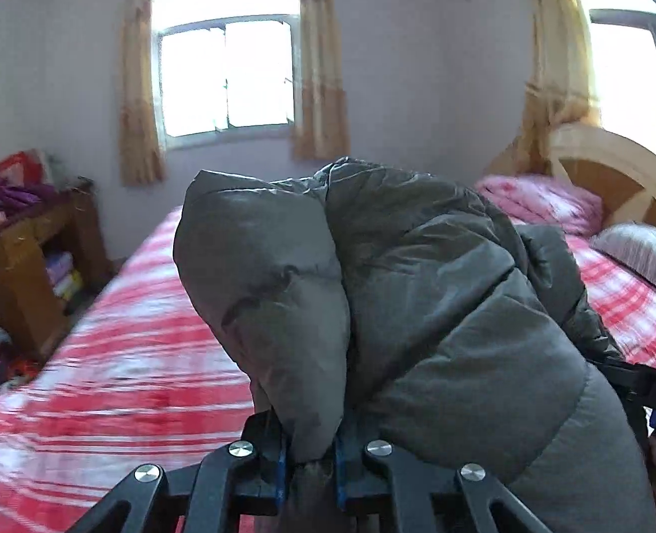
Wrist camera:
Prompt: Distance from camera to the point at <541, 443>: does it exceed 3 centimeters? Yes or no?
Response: Yes

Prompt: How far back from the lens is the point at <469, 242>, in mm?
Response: It's roughly 151 millimeters from the lens.

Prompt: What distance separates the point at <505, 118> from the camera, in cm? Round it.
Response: It's roughly 165 centimeters from the lens.

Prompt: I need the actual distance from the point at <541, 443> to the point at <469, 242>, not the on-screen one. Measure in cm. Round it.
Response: Around 10 centimeters.

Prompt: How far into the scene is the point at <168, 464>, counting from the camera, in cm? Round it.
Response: The depth is 23 centimeters.

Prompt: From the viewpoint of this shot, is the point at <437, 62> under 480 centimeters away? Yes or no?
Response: Yes

